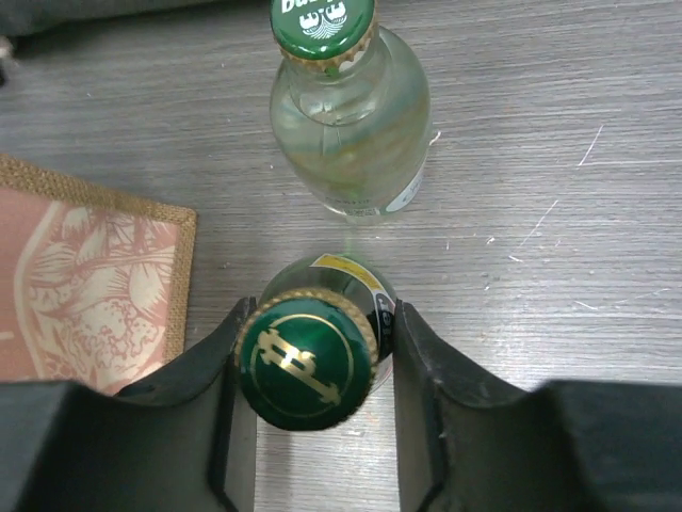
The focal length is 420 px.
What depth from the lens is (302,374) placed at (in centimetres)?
8.4

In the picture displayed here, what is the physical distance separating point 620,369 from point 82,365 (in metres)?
0.298

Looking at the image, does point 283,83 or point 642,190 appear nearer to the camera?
point 283,83

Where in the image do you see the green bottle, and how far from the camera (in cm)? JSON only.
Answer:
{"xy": [307, 361], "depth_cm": 8.4}

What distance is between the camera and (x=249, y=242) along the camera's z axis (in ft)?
0.908

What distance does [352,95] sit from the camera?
0.402ft

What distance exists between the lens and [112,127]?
0.299 metres

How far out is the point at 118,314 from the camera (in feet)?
0.818

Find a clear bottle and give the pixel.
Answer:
(350, 117)

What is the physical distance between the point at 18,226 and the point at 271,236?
13.7cm

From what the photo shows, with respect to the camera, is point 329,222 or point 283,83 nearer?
point 283,83

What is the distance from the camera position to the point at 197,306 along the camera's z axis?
0.280 meters

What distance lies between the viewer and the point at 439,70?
0.266 metres

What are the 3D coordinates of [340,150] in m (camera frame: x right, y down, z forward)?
(0.002, -0.038, 0.145)

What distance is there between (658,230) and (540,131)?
0.088 metres

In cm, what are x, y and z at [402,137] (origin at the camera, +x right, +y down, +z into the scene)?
(2.4, -4.3, 14.7)

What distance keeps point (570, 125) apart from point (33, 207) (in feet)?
0.937

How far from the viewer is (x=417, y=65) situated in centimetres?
14.4
